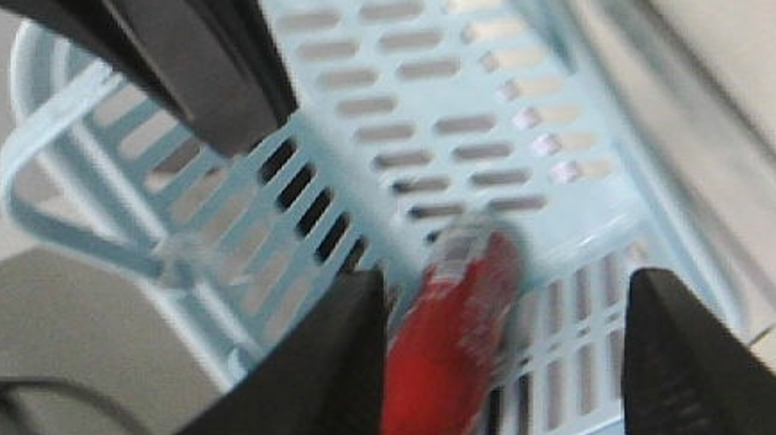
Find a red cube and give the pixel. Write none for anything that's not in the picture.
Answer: none
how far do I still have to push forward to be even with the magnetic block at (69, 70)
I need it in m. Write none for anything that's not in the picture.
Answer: none
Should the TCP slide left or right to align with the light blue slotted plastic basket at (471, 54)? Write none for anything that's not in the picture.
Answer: left
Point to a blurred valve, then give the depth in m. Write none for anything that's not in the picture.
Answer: none
